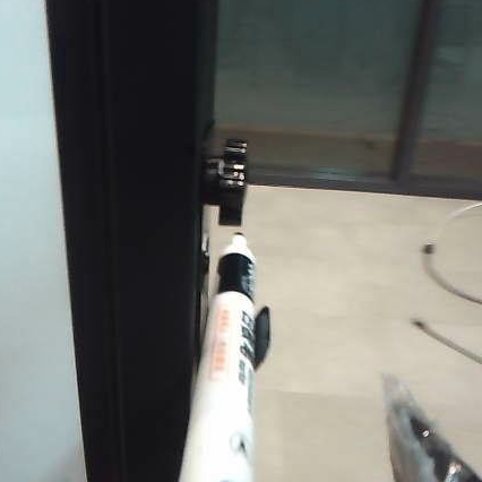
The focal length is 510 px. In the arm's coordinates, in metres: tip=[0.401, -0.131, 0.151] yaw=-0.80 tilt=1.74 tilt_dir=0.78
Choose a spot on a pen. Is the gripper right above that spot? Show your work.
Pen: at (231, 359)
Spot straight below the gripper: (184, 481)
Offset right in the picture: about 0.008 m
Offset up in the picture: about 0.038 m
Picture right, in the arm's axes = (cos(yaw), sin(yaw)) = (cos(-0.80), sin(-0.80)) = (0.697, -0.717)
Picture up, in the arm's axes = (-sin(yaw), cos(yaw)) = (0.717, 0.697)
Move = offset right * picture right + offset up * picture up = 0.008 * (0.697, -0.717) + 0.038 * (0.717, 0.697) = (0.033, 0.021) m
Target = tip + move = (0.401, -0.131) + (0.033, 0.021) = (0.434, -0.110) m
Distance to move = sqrt(0.033^2 + 0.021^2) = 0.039 m
Lined up (within 0.02 m)? 0.039 >= 0.02, so no
